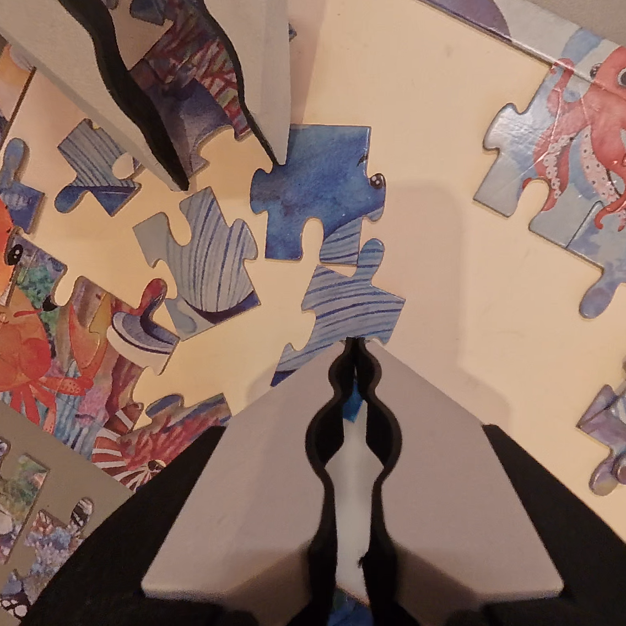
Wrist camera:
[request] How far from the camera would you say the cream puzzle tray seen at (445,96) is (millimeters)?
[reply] Approximately 156 millimeters.
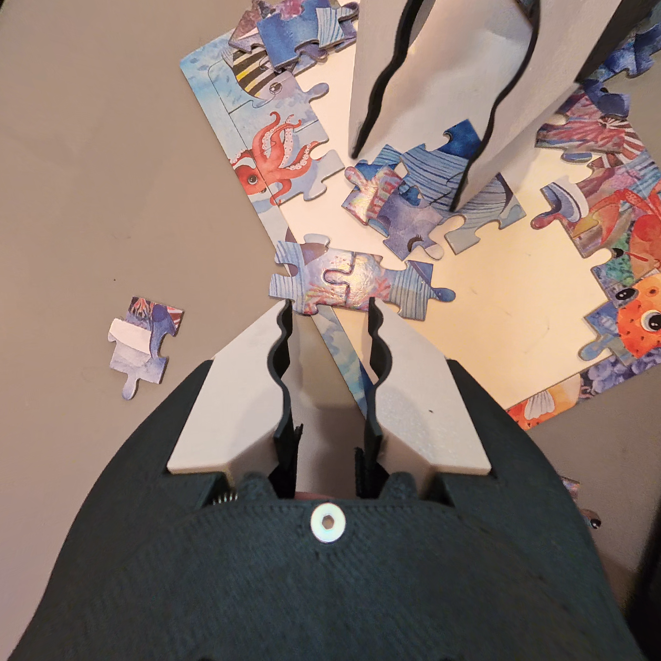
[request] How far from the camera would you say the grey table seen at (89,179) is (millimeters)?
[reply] Approximately 176 millimeters.
